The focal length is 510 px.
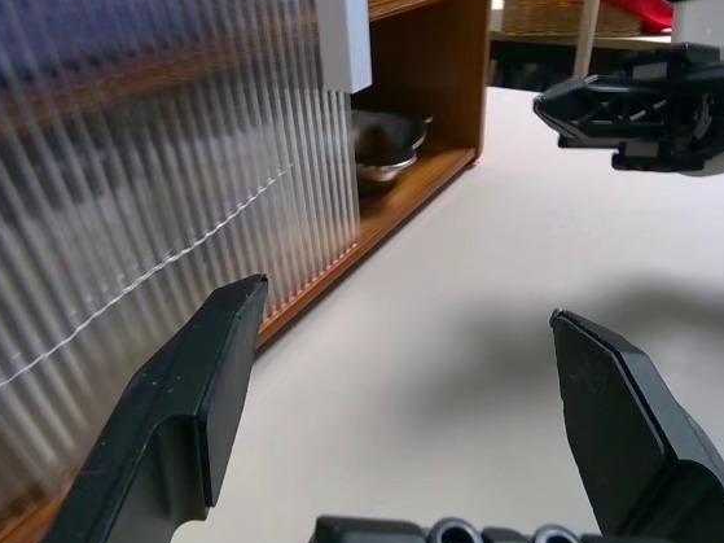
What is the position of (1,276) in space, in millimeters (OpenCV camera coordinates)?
(-125, 2, 180)

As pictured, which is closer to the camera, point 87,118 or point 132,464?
point 132,464

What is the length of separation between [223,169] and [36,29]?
9.3cm

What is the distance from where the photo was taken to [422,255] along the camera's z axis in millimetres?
384

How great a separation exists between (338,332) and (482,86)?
271 millimetres

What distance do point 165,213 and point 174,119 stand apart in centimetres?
4.0

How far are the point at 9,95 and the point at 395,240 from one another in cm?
27.8

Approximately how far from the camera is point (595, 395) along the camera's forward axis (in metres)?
0.089

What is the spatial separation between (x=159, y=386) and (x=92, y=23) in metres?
0.164

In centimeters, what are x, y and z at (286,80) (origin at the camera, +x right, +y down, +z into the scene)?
(-3.8, -9.8, 26.2)

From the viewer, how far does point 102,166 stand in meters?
0.198

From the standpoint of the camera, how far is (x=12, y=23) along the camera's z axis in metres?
0.162

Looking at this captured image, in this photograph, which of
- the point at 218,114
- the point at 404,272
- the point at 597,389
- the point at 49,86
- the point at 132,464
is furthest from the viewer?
the point at 404,272

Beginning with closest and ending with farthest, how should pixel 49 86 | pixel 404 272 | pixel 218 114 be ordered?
pixel 49 86 < pixel 218 114 < pixel 404 272

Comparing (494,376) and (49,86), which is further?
(494,376)

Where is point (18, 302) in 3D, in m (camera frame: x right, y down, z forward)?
(-0.124, 0.011, 0.187)

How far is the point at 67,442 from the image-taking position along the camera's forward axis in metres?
0.217

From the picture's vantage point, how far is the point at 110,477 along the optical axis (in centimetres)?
6.1

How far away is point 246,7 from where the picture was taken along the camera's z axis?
229 mm

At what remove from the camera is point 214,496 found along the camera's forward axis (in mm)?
78

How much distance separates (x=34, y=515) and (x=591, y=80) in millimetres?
309

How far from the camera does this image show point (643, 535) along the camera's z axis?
73 mm

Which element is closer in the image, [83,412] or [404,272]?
[83,412]
